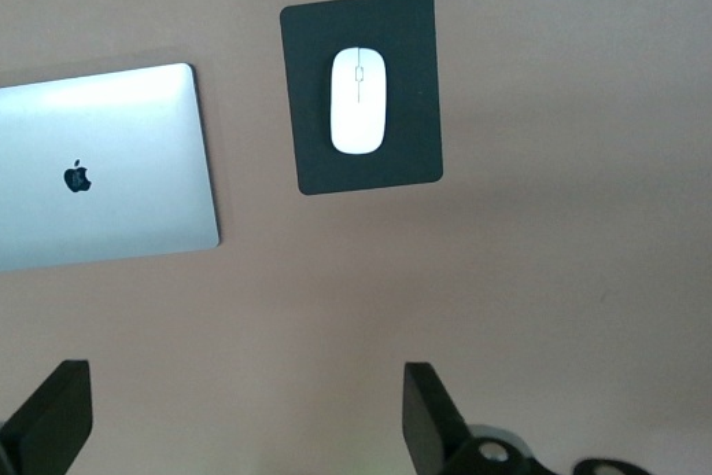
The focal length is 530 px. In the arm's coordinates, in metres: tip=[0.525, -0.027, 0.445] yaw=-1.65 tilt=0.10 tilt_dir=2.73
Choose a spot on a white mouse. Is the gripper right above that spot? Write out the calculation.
White mouse: at (360, 66)
Going straight down, the gripper lands at: (284, 169)
Offset right in the image ≈ 0.082 m
Offset up in the image ≈ 0.112 m
Image right, in the arm's axes = (cos(yaw), sin(yaw)) = (cos(-1.65), sin(-1.65)) = (-0.079, -0.997)
Image up, in the arm's axes = (-sin(yaw), cos(yaw)) = (0.997, -0.079)
Move = offset right * image right + offset up * image up = 0.082 * (-0.079, -0.997) + 0.112 * (0.997, -0.079) = (0.105, -0.091) m
Goal = tip + move = (0.525, -0.027) + (0.105, -0.091) = (0.630, -0.118) m
Distance to move = sqrt(0.105^2 + (-0.091)^2) = 0.139 m
Lined up (within 0.02 m)? 0.139 >= 0.02, so no
